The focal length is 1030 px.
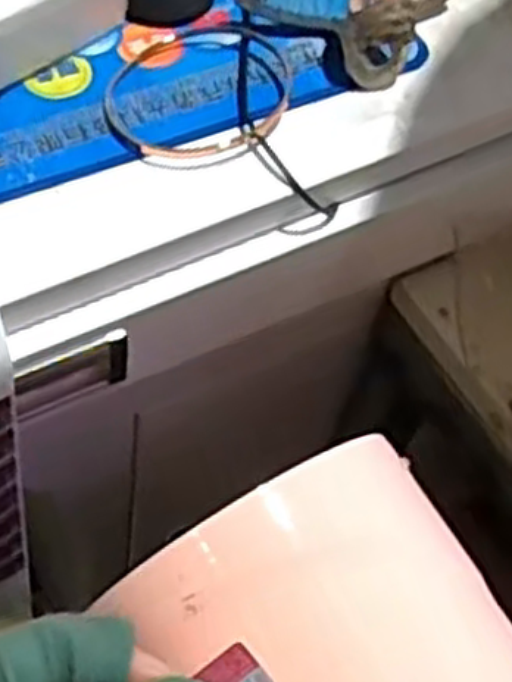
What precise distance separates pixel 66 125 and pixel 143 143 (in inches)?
1.50

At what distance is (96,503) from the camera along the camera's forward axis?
64.0 cm

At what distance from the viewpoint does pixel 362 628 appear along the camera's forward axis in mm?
337

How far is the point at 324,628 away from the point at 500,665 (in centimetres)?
6.2

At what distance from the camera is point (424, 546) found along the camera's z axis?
1.175ft

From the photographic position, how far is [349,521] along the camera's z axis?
350 mm

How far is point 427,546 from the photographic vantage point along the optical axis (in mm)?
358

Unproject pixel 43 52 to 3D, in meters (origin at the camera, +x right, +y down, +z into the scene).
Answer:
(-0.105, -0.142, 0.502)

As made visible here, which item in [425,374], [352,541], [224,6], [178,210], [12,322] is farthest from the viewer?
[425,374]

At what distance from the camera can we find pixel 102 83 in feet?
1.661

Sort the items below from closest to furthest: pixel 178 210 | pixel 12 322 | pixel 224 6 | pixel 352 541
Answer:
pixel 352 541, pixel 12 322, pixel 178 210, pixel 224 6

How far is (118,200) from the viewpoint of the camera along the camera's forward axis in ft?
1.543

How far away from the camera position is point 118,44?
0.524 meters

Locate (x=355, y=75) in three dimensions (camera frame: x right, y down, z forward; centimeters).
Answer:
(4.8, -13.2, 52.4)

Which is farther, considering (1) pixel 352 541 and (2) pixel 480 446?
(2) pixel 480 446

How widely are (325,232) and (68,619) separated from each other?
26.5cm

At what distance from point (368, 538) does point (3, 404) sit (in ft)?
0.614

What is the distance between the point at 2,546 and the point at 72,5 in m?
0.285

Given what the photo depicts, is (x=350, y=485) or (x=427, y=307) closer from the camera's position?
(x=350, y=485)

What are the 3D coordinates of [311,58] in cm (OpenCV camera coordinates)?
(2.7, -14.3, 53.2)

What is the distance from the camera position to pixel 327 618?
1.097 feet

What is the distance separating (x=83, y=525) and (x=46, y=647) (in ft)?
1.183
